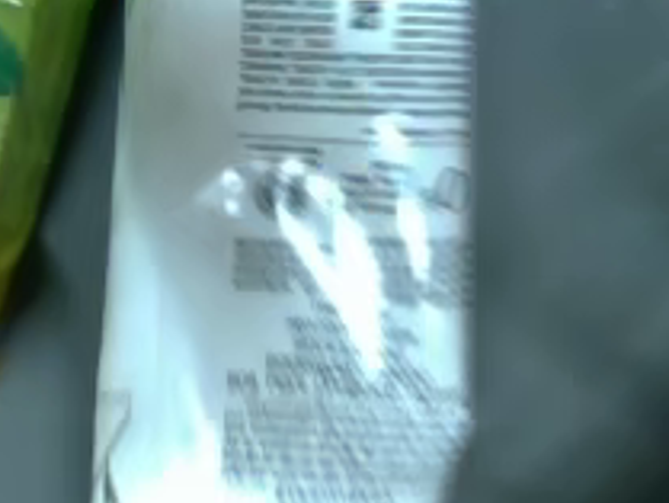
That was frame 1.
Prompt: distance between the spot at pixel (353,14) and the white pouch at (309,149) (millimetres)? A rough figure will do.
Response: 22 mm.

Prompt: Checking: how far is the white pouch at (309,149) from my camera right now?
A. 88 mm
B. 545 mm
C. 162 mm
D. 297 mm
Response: C

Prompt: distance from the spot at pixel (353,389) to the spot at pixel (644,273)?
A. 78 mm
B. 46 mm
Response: A

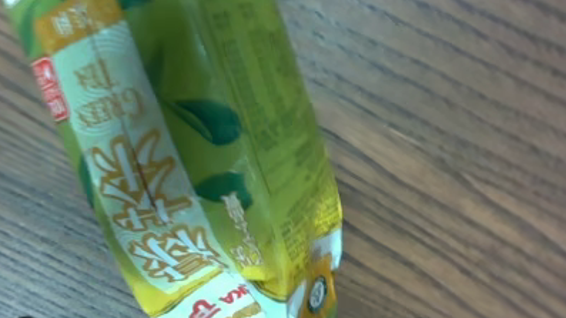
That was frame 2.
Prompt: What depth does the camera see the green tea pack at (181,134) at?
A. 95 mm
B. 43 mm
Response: A

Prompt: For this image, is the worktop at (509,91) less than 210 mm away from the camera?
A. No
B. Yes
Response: B

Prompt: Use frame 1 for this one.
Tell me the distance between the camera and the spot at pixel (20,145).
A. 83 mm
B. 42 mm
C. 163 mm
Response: C

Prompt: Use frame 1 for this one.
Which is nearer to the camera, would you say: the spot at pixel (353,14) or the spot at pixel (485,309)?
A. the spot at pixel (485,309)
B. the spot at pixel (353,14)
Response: B

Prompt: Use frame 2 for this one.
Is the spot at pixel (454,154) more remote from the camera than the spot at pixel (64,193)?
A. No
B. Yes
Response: B

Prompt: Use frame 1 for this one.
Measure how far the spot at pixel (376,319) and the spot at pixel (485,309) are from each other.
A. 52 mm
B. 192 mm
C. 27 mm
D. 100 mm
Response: A

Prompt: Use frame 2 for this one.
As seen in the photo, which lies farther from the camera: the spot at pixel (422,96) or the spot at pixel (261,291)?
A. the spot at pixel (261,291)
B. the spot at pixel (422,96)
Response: B

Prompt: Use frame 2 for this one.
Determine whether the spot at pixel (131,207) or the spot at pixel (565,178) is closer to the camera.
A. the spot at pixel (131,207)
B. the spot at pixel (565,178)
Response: A

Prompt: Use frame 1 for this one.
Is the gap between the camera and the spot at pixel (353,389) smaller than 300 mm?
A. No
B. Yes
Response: B

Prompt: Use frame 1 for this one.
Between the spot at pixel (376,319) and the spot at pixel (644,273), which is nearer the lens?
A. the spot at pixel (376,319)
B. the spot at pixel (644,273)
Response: A

